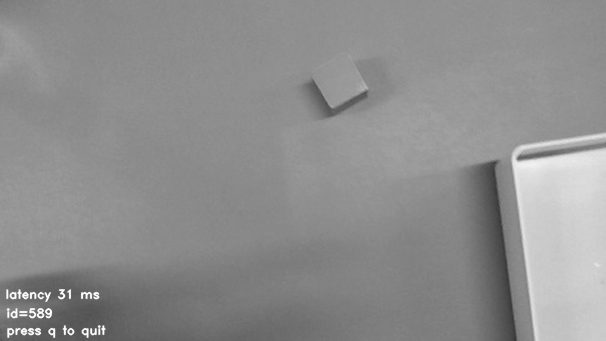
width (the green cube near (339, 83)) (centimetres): 5
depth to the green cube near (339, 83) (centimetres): 55
